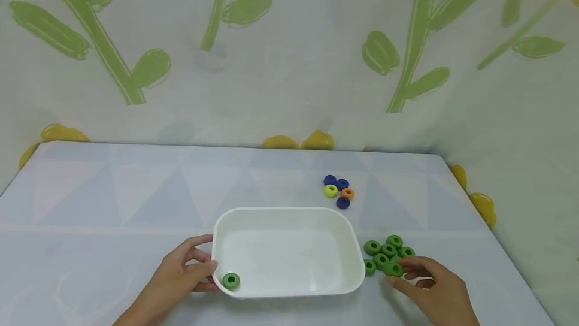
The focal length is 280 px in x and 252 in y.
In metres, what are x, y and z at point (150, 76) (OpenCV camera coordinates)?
(-0.278, -0.191, 0.541)

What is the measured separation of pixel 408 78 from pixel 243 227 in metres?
0.488

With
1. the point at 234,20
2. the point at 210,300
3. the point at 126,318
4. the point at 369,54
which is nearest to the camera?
the point at 126,318

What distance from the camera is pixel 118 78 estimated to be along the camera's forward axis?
52.5 centimetres

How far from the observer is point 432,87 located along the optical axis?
0.655 metres

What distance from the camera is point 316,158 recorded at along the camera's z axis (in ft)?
2.247

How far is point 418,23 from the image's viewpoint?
21.13 inches

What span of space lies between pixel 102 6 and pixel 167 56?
0.124 m

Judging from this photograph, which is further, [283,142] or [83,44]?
[283,142]

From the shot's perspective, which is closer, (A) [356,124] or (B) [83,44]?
(B) [83,44]

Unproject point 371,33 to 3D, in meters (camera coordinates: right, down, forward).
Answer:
(0.153, -0.269, 0.539)

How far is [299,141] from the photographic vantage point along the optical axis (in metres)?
0.718

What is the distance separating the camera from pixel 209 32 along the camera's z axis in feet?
1.631

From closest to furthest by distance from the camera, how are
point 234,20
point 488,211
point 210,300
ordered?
1. point 210,300
2. point 234,20
3. point 488,211

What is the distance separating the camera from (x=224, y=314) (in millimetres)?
430

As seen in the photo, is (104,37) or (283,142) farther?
(283,142)

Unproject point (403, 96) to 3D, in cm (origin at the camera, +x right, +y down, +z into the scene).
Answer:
(25.8, -17.0, 66.3)

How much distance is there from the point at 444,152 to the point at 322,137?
0.326 meters

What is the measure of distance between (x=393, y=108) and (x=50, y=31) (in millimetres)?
705

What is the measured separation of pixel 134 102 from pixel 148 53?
0.426 feet

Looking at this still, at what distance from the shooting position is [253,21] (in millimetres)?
490

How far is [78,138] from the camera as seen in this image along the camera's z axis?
61.1cm

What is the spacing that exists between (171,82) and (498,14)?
0.648 metres
